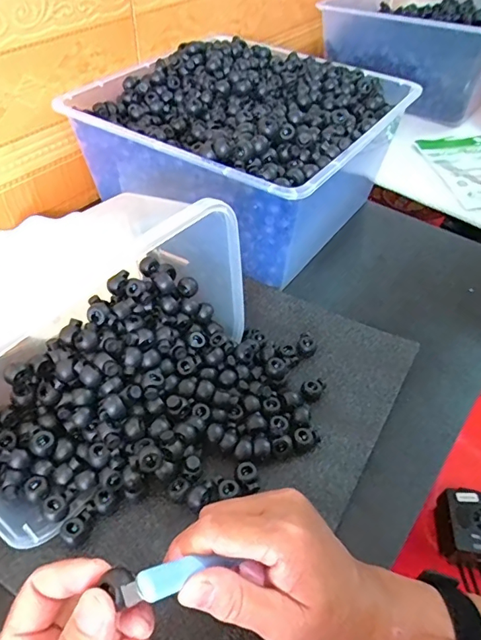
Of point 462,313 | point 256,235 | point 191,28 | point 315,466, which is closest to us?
point 315,466

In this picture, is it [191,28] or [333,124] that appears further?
[191,28]

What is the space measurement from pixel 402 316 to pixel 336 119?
205 mm

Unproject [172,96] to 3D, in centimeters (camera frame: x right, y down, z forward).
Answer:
(-7.6, -25.0, 54.0)

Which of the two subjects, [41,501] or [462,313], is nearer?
[41,501]

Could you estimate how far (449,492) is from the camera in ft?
1.967

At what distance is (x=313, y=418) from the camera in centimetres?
39.0

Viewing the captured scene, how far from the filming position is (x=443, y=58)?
2.305 feet

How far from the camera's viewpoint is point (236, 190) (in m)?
0.426

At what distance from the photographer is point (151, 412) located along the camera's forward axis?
0.363 metres

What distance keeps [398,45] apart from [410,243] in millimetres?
358

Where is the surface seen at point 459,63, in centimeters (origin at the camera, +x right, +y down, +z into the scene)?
(31.5, -36.9, 69.4)

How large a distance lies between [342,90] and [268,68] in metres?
0.103

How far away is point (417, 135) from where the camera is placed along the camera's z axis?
2.608ft

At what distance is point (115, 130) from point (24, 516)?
346 millimetres

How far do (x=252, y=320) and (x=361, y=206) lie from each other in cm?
25.0

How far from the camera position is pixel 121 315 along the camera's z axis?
38.3cm

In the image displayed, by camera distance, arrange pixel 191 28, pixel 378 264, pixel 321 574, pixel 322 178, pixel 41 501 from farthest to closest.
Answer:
pixel 191 28, pixel 378 264, pixel 322 178, pixel 41 501, pixel 321 574

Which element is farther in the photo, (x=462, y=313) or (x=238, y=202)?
(x=462, y=313)

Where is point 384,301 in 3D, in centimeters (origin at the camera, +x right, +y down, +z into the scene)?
(15.1, -1.9, 50.4)

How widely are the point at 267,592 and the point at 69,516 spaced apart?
0.501ft

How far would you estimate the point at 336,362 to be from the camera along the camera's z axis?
43.5cm

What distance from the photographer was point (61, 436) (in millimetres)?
348
